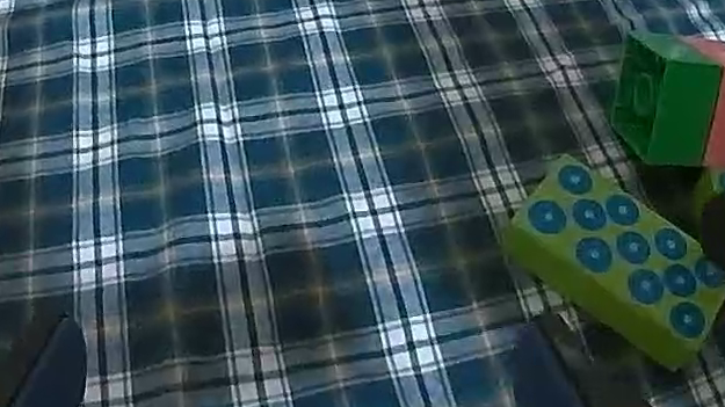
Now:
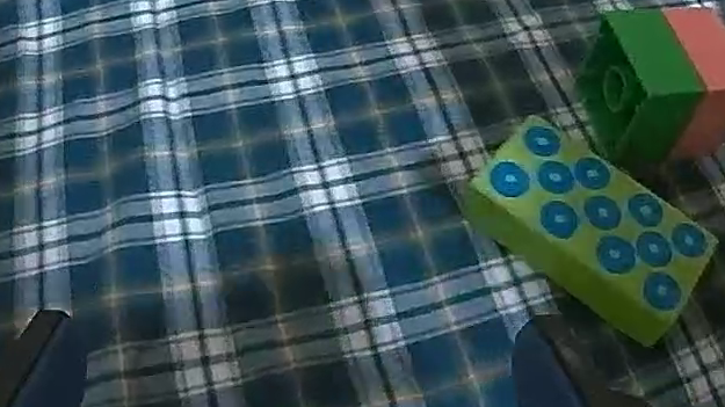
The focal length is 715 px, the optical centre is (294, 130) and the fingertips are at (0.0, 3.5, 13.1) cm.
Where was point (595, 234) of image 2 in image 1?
[627, 268]
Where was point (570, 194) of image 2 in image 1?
[603, 230]
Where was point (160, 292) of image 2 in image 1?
[217, 310]
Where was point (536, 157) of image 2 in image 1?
[570, 194]
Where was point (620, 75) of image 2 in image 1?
[645, 81]
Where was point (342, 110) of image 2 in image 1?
[388, 142]
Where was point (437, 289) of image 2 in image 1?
[476, 315]
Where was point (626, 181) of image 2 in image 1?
[654, 217]
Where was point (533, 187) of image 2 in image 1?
[568, 224]
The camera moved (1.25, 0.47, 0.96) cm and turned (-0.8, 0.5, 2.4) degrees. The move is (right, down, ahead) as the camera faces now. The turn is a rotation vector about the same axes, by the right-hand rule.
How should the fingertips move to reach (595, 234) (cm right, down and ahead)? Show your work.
Same point in image 1: (627, 268)
Lens distortion: too large to triangulate
Depth by eye ≈ 15.5 cm
Right of the camera ≈ 7.0 cm
Down from the camera ≈ 2.4 cm
From the fingertips = (right, down, depth) − fingertips = (7.0, 2.4, 15.5) − (0.0, 3.5, 13.1) = (7.0, -1.1, 2.4) cm
Between the fingers? no
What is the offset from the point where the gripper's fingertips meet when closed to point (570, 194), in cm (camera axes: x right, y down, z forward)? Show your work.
Same point in image 1: (603, 230)
Lens distortion: too large to triangulate
Depth by eye ≈ 16.1 cm
Right of the camera ≈ 6.6 cm
Down from the camera ≈ 1.5 cm
From the fingertips = (right, down, depth) − fingertips = (6.6, 1.5, 16.1) − (0.0, 3.5, 13.1) = (6.6, -2.0, 3.0) cm
Between the fingers? no
